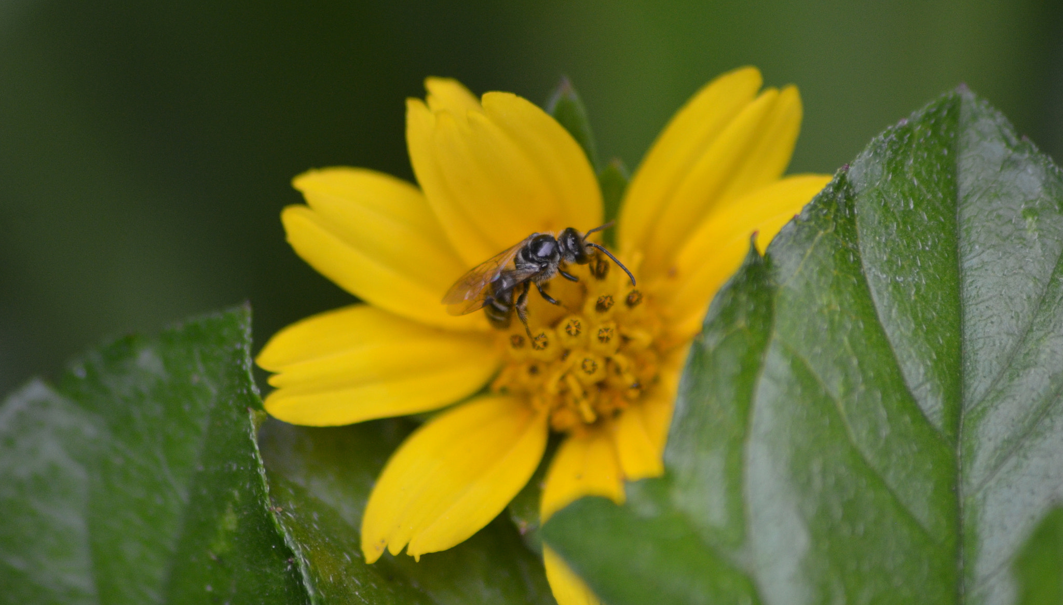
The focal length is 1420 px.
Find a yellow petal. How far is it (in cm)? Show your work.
Pixel: (370, 367)
Edges: (259, 365), (498, 360)
Size in the image = √((498 - 259)² + (365 - 360)²) = 239 px
True size ≈ 1.1 cm
Depth = focal length · true size / size in the image = 1420 · 1.1 / 239 = 6.5 cm
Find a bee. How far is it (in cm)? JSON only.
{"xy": [521, 273], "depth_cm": 6.8}
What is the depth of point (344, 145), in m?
0.091
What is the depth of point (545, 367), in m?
0.070
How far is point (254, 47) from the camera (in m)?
0.089
